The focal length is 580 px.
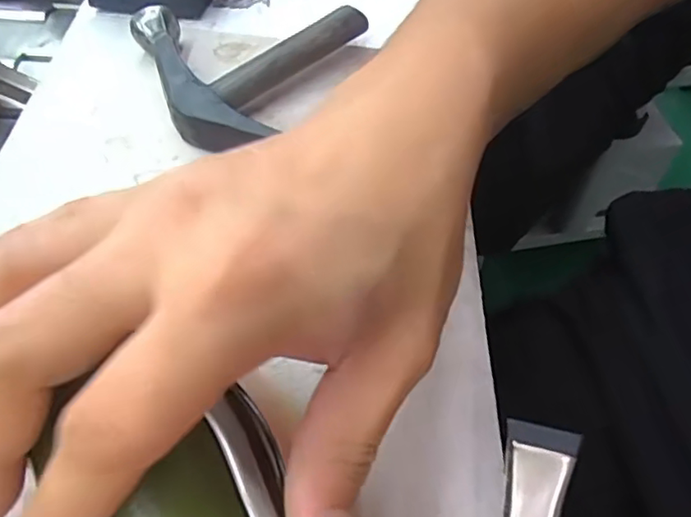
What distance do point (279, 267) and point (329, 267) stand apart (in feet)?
0.044

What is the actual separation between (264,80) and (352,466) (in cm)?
23.1

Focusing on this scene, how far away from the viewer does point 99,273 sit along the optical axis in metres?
0.144

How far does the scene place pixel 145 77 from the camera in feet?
1.143

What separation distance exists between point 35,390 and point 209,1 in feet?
1.042

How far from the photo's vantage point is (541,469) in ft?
0.542

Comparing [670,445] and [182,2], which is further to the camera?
[182,2]

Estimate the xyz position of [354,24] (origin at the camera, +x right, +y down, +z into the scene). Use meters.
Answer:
(0.006, -0.144, 0.348)

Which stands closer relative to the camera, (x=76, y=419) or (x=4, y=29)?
(x=76, y=419)

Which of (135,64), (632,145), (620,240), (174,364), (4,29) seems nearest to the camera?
(174,364)

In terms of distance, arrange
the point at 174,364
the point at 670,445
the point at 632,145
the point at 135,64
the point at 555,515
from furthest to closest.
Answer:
the point at 632,145 > the point at 135,64 > the point at 670,445 > the point at 555,515 > the point at 174,364

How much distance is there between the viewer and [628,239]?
1.328ft

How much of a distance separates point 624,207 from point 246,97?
28.6 cm

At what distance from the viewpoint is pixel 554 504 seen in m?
0.161

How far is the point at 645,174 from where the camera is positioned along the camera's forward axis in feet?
3.314

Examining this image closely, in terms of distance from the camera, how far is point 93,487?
13.4cm

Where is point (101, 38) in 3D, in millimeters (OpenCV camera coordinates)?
(-159, -144, 377)

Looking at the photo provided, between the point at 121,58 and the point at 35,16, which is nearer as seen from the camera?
the point at 121,58

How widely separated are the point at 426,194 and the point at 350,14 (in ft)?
0.754

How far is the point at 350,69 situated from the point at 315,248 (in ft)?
0.806

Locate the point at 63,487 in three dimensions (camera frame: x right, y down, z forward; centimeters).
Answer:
(-6.1, 5.0, 13.4)

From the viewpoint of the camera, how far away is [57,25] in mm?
474

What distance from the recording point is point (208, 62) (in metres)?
0.356
